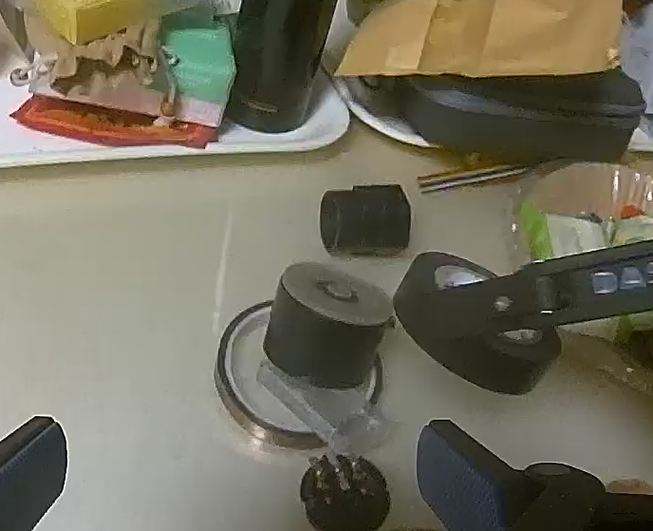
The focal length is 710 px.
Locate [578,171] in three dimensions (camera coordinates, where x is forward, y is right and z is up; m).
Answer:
(0.527, 0.199, 0.073)

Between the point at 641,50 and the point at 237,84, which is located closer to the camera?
the point at 237,84

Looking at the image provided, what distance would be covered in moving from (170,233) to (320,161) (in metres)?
0.135

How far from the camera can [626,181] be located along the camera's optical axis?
0.545 metres

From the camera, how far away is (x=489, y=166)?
0.545 m

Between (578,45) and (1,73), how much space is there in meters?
0.413

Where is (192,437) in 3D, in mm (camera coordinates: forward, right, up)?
(324, -63, -82)

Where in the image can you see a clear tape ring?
(233,391)

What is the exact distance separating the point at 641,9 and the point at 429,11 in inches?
11.82

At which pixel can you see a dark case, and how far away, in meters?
(523, 113), 0.490 meters

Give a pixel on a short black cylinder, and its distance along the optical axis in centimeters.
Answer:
(364,222), 41.7 centimeters

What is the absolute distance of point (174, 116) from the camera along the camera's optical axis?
18.29 inches

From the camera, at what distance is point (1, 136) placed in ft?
1.420

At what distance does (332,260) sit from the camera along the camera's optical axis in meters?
0.433

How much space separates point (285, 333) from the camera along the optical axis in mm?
336

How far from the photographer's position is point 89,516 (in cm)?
28.2

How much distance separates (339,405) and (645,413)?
212 mm

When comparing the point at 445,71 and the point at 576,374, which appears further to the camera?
the point at 445,71

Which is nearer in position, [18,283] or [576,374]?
[18,283]

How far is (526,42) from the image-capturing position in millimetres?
459

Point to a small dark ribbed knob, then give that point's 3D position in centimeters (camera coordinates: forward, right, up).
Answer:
(343, 493), at (30.2, 0.9, -10.0)

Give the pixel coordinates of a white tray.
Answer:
[59,151]
